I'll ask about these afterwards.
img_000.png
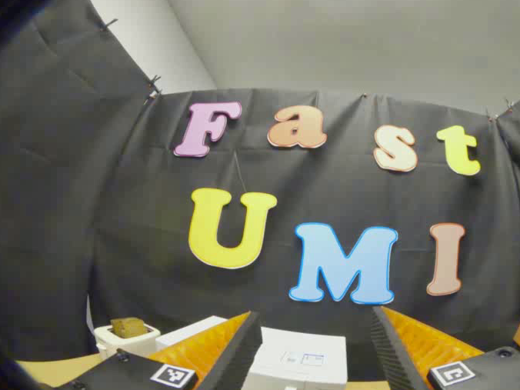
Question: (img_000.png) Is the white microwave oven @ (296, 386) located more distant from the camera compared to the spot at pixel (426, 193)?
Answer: no

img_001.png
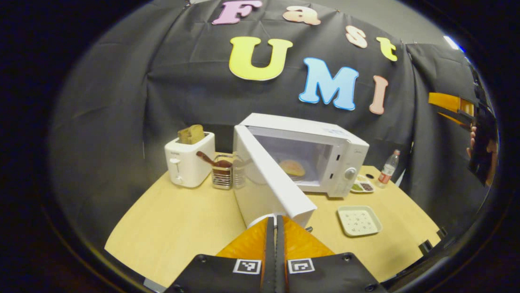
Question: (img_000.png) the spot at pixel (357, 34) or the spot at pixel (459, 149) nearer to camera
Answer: spot at pixel (459, 149)

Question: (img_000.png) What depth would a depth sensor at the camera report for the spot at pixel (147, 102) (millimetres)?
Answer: 1306

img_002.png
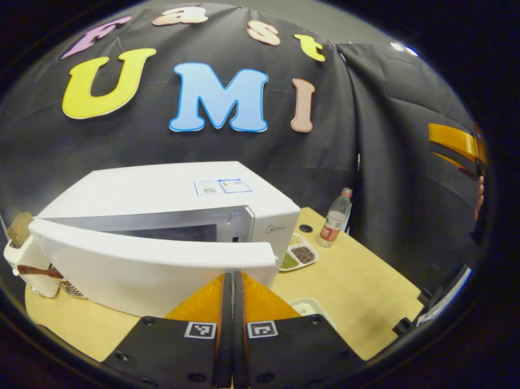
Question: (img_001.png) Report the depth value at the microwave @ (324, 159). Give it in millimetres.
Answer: 523

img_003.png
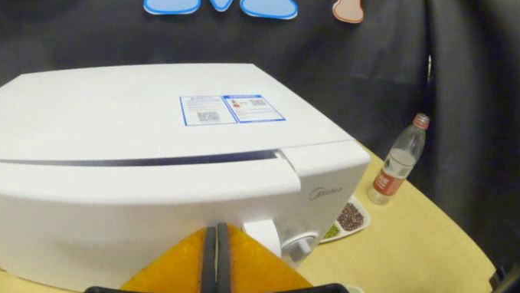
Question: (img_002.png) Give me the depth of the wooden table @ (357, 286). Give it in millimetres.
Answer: 384

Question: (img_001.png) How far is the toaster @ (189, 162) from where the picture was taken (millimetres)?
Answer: 457

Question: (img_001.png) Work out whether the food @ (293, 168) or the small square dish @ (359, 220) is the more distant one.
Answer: food

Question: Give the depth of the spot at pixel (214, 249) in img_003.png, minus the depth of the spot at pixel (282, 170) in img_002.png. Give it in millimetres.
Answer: -662

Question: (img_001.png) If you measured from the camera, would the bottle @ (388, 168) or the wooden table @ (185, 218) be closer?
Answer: wooden table

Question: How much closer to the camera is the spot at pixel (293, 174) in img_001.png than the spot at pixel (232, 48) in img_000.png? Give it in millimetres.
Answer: 1869

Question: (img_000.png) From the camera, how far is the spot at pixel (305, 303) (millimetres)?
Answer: 766

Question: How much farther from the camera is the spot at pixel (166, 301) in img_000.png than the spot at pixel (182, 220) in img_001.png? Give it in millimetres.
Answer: 484

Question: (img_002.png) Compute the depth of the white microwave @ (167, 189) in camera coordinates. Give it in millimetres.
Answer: 257

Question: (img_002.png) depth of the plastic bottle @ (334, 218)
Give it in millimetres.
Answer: 531

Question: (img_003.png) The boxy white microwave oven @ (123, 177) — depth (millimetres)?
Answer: 125

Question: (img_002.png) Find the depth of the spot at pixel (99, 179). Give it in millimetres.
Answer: 264

